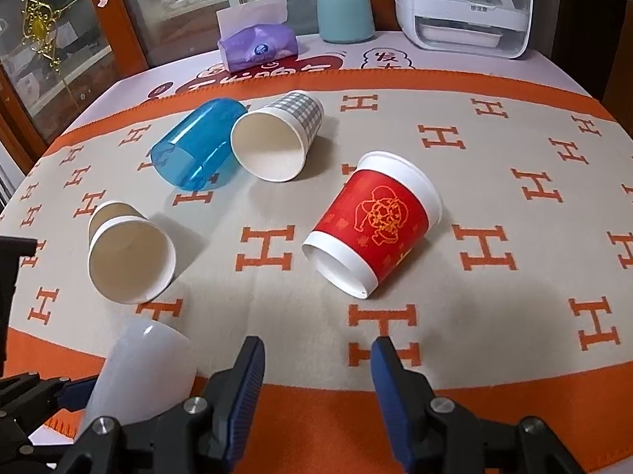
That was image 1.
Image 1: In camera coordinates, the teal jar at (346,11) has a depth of four hundred fifty-six millimetres.
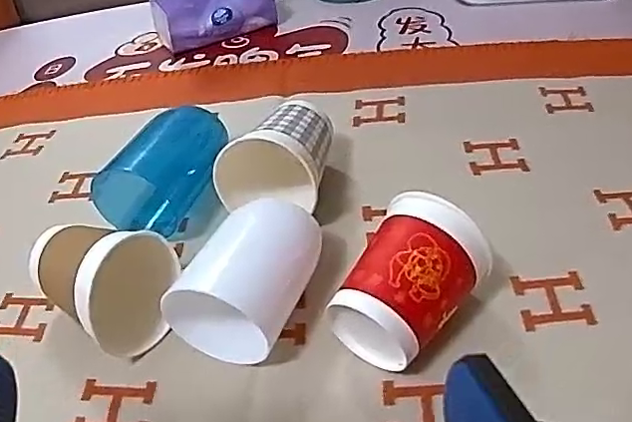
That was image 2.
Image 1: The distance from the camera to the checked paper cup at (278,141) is two hundred sixty-five millimetres.
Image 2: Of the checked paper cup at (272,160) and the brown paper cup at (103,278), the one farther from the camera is the checked paper cup.
